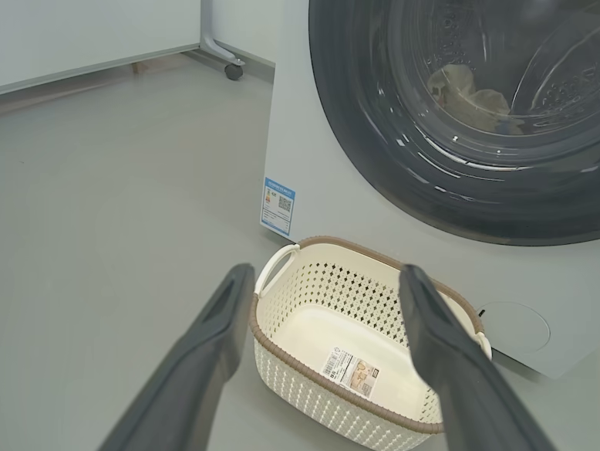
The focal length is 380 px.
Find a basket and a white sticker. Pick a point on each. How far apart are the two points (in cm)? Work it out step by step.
Basket: pixel (331, 343), depth ≈ 61.4 cm
White sticker: pixel (348, 370), depth ≈ 58.1 cm
Gap across the image ≈ 4.0 cm
Depth gap = 61.4 - 58.1 = 3.3 cm
Straight-line distance = sqrt(gap across the image^2 + depth gap^2) = sqrt(4.0^2 + 3.3^2) = 5.2 cm
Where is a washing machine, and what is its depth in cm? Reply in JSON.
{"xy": [547, 103], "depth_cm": 45.6}
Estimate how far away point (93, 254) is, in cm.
67.8
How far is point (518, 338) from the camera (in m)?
0.60
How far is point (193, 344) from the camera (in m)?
0.08
